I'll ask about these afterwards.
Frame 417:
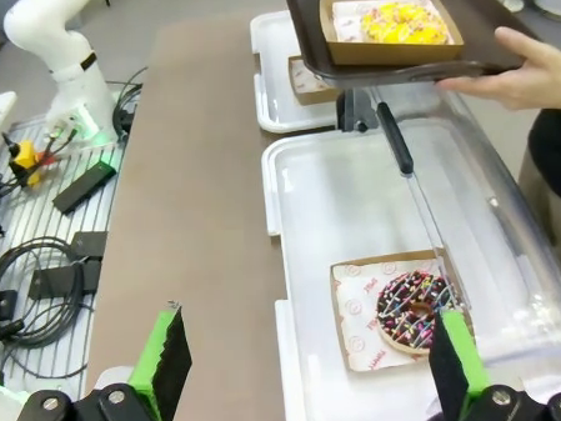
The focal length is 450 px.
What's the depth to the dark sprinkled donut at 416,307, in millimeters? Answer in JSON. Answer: {"value_mm": 450}
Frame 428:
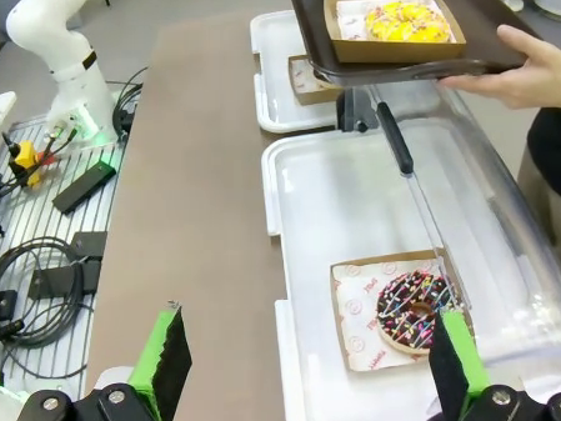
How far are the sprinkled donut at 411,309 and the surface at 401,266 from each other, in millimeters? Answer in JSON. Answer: {"value_mm": 66}
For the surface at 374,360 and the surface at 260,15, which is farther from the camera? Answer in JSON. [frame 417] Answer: {"value": "surface at 260,15"}
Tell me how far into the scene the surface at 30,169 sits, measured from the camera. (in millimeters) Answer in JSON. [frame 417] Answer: {"value_mm": 944}
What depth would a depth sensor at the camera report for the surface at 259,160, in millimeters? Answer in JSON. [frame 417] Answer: {"value_mm": 698}
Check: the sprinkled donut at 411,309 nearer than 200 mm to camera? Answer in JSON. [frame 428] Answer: {"value": false}
